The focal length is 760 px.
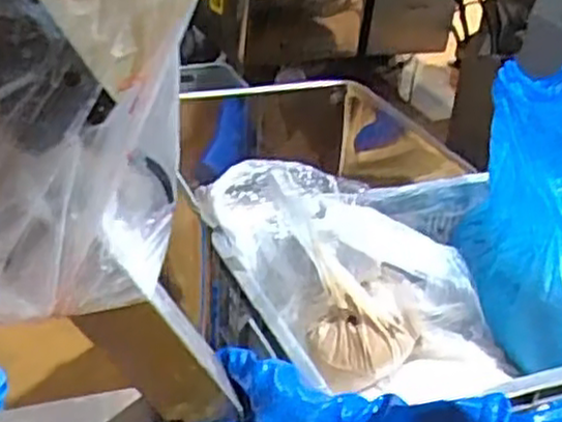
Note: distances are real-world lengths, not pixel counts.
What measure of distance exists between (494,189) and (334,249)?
0.823 ft

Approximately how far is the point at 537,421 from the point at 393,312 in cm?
37.0

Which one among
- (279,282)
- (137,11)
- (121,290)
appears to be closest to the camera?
(137,11)

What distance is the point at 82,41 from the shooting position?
359mm

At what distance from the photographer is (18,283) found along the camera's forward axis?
1.375 ft

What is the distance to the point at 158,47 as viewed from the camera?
1.275ft

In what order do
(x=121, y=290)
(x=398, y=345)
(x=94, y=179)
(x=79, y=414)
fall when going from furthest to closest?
(x=398, y=345)
(x=79, y=414)
(x=121, y=290)
(x=94, y=179)

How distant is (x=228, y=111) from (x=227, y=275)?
173.8cm

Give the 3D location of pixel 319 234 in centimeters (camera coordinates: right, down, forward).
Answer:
(4.4, 2.8, 88.4)

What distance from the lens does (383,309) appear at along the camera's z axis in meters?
0.88

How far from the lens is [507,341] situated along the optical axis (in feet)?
3.00

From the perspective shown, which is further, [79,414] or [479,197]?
[479,197]

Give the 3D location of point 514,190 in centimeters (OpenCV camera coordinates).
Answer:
(28.3, -2.5, 95.0)

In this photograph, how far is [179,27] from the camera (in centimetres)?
38.8

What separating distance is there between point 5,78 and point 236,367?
32.2 centimetres

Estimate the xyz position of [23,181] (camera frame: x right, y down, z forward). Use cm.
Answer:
(-13.5, -1.5, 38.7)

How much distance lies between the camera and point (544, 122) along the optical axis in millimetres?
903

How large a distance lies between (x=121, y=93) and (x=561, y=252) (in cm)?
66.9

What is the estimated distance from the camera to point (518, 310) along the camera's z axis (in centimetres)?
90.1

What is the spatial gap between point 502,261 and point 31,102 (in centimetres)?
71.2

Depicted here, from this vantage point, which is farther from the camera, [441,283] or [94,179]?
[441,283]

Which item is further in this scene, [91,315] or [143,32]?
[91,315]

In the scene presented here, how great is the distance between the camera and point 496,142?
3.129 ft
